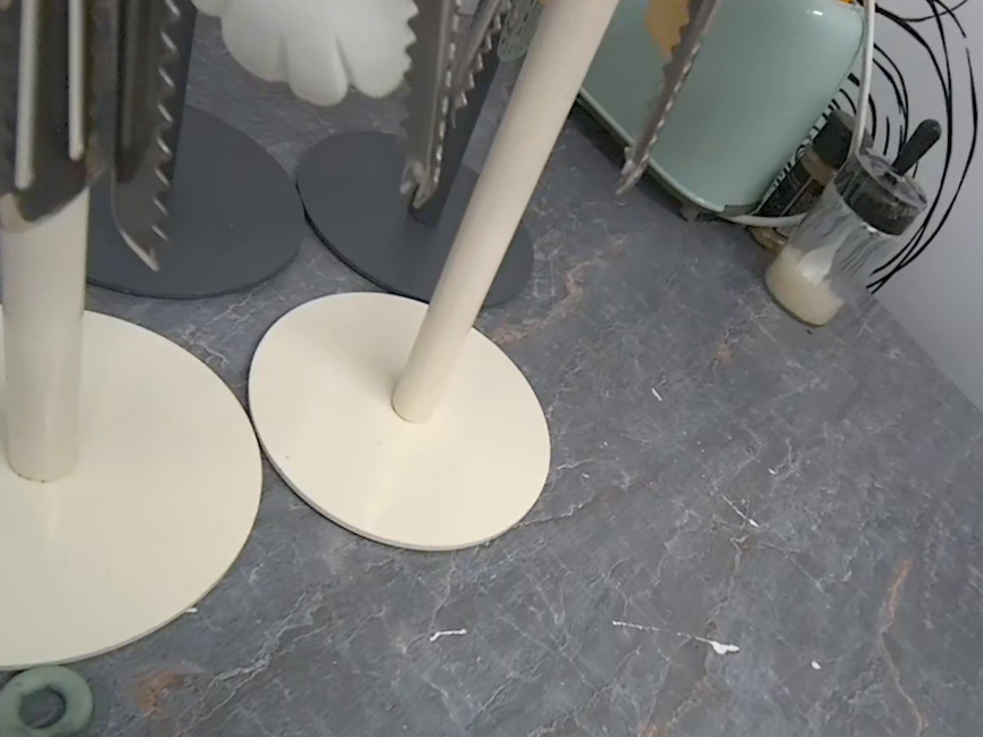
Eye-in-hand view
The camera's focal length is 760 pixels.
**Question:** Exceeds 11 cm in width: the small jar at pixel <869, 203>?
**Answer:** no

